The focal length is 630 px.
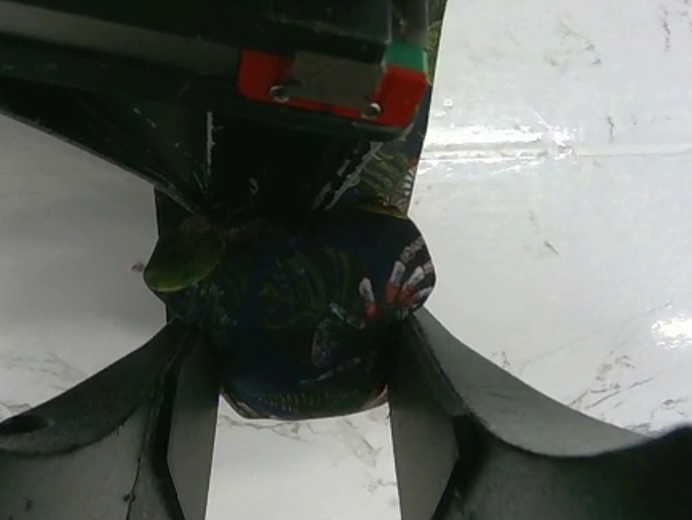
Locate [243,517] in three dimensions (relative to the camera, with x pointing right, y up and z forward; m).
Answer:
(-0.033, -0.083, 0.207)

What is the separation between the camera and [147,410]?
7.9 centimetres

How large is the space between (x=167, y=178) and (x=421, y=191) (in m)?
0.069

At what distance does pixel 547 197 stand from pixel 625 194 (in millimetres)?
22

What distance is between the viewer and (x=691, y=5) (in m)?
0.153

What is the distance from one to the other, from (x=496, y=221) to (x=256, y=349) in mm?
85

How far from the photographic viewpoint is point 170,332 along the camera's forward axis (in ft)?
0.366

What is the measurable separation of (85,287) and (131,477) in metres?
0.109

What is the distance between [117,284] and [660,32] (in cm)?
15.1

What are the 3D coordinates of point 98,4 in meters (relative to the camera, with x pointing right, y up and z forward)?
(-0.025, 0.025, 0.059)

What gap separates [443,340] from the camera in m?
0.109

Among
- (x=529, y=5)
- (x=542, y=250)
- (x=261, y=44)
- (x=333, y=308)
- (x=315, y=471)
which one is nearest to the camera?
(x=261, y=44)

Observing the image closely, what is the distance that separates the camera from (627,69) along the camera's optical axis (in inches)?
6.21

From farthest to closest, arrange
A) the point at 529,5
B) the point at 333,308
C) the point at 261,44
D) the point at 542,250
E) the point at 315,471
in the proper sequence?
the point at 315,471 > the point at 542,250 > the point at 529,5 > the point at 333,308 > the point at 261,44

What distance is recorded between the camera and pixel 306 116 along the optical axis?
0.235ft

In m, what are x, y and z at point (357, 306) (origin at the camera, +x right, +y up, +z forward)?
(0.002, -0.008, 0.115)

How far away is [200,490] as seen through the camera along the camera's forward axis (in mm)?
108

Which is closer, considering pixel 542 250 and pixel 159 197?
pixel 159 197

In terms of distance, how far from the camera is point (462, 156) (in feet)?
0.530

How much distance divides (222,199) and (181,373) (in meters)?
0.043

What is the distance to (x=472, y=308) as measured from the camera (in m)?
0.183

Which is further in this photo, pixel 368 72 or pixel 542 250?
pixel 542 250

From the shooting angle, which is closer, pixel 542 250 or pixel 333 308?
pixel 333 308
